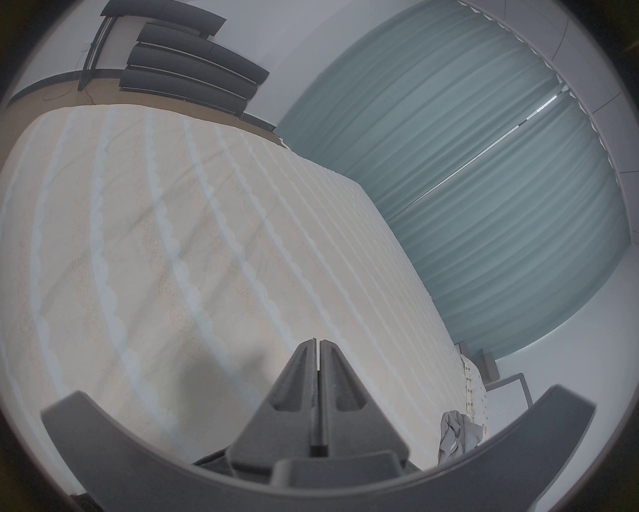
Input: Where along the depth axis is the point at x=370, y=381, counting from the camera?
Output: 25.3 centimetres
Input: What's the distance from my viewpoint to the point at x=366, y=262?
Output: 48.1 centimetres
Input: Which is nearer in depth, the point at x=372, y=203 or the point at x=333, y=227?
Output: The point at x=333, y=227
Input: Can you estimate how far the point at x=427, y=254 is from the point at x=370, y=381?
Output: 129.3 centimetres
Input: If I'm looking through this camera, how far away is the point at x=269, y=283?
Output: 22.2 centimetres
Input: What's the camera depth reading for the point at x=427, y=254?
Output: 125.4 centimetres
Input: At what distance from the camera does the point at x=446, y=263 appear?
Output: 119.8 centimetres
